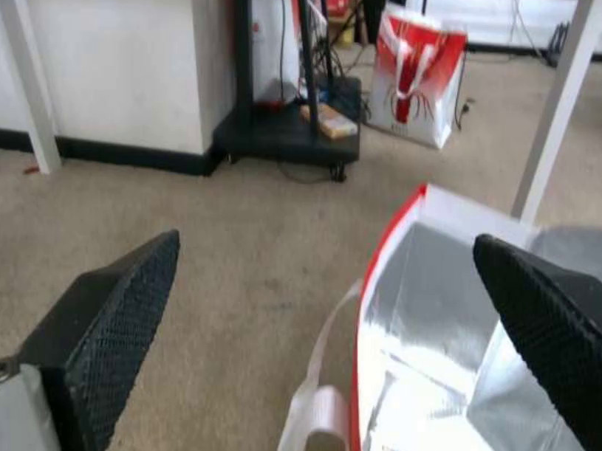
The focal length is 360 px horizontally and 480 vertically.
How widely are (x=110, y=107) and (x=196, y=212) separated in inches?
13.78

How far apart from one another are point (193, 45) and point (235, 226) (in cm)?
34.6

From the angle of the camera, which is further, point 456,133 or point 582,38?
point 456,133

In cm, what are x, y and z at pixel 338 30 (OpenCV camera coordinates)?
(24.0, -95.7, 234.5)

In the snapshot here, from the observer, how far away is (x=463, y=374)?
1.197ft

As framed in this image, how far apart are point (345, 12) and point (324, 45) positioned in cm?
122.0

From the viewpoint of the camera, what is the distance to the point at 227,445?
1.446 ft

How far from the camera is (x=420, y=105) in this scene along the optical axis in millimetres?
1182

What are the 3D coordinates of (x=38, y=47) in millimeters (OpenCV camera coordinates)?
(-682, -346, 901)

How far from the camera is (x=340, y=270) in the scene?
0.722 meters

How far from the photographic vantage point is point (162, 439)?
1.450 feet

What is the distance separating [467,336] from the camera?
0.344m

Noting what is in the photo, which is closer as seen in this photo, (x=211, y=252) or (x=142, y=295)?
(x=142, y=295)

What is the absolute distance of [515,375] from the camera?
0.342 m

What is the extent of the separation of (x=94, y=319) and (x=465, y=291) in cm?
31.5

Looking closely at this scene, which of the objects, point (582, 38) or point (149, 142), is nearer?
point (582, 38)

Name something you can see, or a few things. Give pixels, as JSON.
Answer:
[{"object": "white strap", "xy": [323, 403]}]

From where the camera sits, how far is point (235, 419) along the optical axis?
18.54 inches
